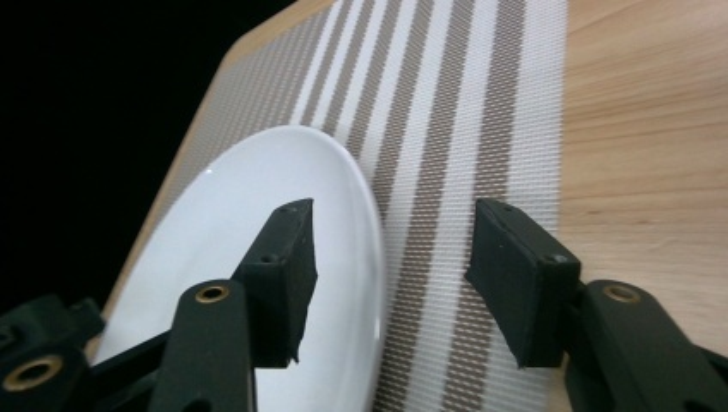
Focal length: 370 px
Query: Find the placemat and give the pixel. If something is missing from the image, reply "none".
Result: x=447, y=103
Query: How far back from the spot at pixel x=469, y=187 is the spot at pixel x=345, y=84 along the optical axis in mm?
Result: approximately 78 mm
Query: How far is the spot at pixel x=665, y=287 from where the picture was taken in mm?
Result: approximately 83 mm
